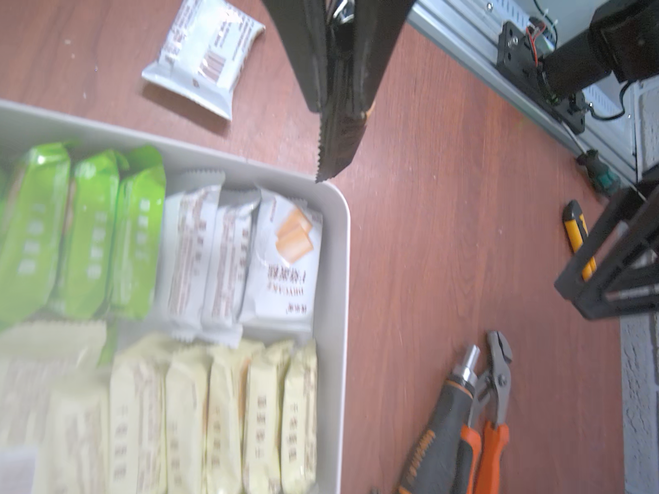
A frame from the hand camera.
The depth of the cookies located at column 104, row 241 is 131 millimeters.
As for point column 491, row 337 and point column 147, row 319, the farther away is point column 491, row 337.
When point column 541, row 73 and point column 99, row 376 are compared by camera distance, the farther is point column 541, row 73.
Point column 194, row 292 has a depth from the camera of 149 millimeters.
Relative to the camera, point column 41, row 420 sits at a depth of 119 millimeters.
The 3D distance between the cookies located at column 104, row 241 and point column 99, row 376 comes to 59 millimeters.
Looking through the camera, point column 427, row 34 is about 312 millimeters away.
